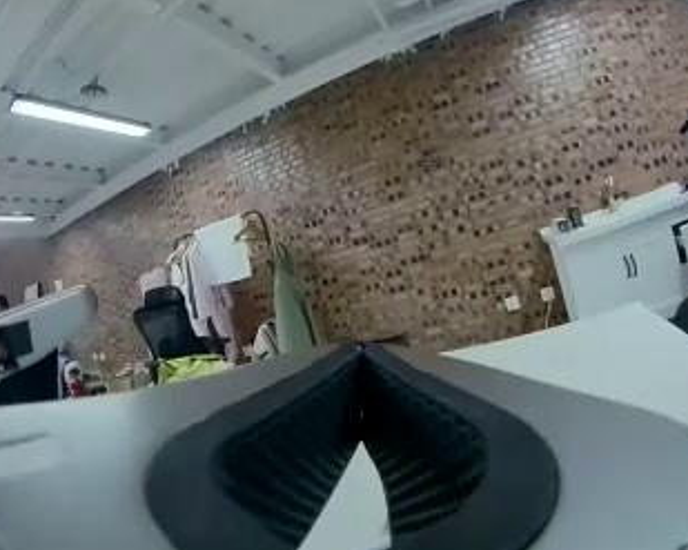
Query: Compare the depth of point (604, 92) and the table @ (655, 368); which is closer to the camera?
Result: the table @ (655, 368)
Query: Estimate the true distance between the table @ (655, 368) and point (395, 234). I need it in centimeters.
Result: 203.9 cm
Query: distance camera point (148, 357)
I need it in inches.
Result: 150.7 in
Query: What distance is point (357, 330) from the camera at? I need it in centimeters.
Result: 263.4 cm
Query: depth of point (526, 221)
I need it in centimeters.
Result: 198.9 cm
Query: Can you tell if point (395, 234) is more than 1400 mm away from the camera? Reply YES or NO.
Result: YES
